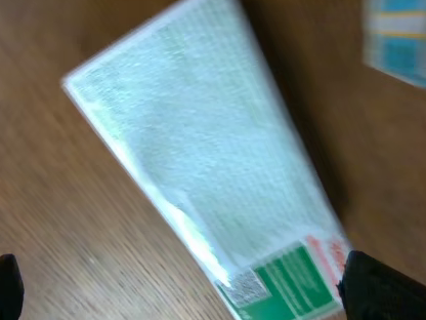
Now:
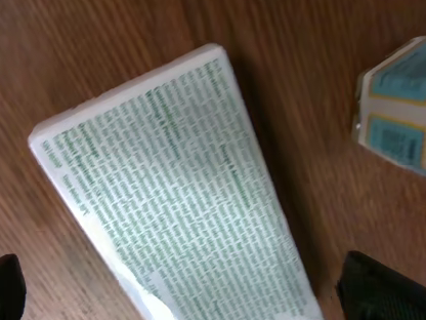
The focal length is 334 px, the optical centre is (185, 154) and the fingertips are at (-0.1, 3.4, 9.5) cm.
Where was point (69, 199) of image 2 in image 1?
[101, 129]
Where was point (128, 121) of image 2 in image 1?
[146, 57]
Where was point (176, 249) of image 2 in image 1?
[196, 169]
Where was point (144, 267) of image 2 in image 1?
[169, 185]
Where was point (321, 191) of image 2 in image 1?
[336, 119]
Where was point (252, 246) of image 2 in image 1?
[266, 163]
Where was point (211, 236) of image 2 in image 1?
[227, 156]
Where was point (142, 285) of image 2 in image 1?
[169, 201]
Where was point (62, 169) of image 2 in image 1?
[94, 104]
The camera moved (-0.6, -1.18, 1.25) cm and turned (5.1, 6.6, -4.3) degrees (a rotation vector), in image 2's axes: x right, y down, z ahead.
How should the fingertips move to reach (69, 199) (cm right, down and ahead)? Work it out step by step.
Same point in image 1: (101, 129)
Lens distortion: small
With the camera's turn undone = (101, 129) rotated by (-5.1, -6.6, 4.3) degrees = (60, 151)
Parallax in y = 151 - 199 = -48 px
Pixels from centre = 151 - 154 = -3 px
Depth = (focal length * move down - pixels from centre * move ahead) / parallax = (334 * (-1.18) - (-3) * 1.25) / (-48) = (-394.12 - (-3.75)) / (-48) = -390.37 / (-48) = 8.1 cm
Right of the camera = (x - centre x) * depth / focal length = (69 - 185) * 8.1 / 334 = -2.8 cm
Down from the camera = (y - centre y) * depth / focal length = (199 - 154) * 8.1 / 334 = 1.1 cm
Offset = (right, down, depth) - fingertips = (-2.8, 1.1, 8.1) - (-0.1, 3.4, 9.5) = (-2.7, -2.3, -1.4) cm
Between the fingers? no
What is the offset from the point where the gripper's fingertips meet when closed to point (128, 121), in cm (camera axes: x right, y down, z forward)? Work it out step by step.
Same point in image 1: (146, 57)
Lens distortion: small
With the camera's turn undone = (146, 57) rotated by (-5.1, -6.6, 4.3) degrees = (114, 83)
Parallax in y = 83 - 121 = -38 px
Pixels from centre = 83 - 154 = -71 px
Depth = (focal length * move down - pixels from centre * move ahead) / parallax = (334 * (-1.18) - (-71) * 1.25) / (-38) = (-394.12 - (-88.75)) / (-38) = -305.37 / (-38) = 8.0 cm
Right of the camera = (x - centre x) * depth / focal length = (128 - 185) * 8.0 / 334 = -1.4 cm
Down from the camera = (y - centre y) * depth / focal length = (121 - 154) * 8.0 / 334 = -0.8 cm
Offset = (right, down, depth) - fingertips = (-1.4, -0.8, 8.0) - (-0.1, 3.4, 9.5) = (-1.3, -4.2, -1.5) cm
Between the fingers? no
